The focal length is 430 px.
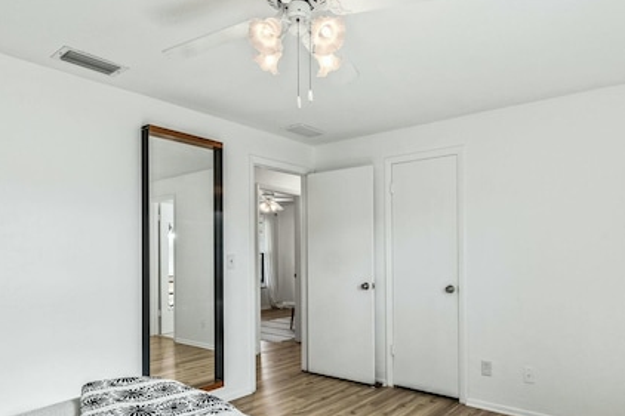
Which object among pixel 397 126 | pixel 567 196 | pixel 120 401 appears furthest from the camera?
pixel 397 126

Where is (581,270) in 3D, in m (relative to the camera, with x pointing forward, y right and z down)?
(3.02, 1.92, 0.45)

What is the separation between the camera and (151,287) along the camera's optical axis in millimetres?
3031

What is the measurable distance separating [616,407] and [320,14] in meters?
3.10

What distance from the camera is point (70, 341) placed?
260 centimetres

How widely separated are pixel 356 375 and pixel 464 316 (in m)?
1.22

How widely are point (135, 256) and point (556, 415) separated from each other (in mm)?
3244

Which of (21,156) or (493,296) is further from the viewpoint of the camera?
(493,296)

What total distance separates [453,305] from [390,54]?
2150 millimetres

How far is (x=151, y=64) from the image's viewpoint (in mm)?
2661

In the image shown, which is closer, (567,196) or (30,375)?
(30,375)

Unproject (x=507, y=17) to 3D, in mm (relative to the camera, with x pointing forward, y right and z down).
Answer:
(2124, 924, -895)

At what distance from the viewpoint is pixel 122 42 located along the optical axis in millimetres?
2383

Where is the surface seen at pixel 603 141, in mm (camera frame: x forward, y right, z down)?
(3017, 2014, -450)

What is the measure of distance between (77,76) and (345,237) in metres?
2.57

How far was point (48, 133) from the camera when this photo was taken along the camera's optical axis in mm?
2661

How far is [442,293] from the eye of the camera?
367cm

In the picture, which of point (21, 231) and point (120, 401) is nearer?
point (120, 401)

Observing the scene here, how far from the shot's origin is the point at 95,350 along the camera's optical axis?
270cm

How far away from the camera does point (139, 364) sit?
9.55 feet

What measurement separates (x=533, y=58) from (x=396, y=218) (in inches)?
71.0

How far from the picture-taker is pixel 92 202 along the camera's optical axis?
9.22 ft

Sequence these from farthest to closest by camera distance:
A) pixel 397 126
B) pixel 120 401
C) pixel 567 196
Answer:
pixel 397 126 > pixel 567 196 > pixel 120 401
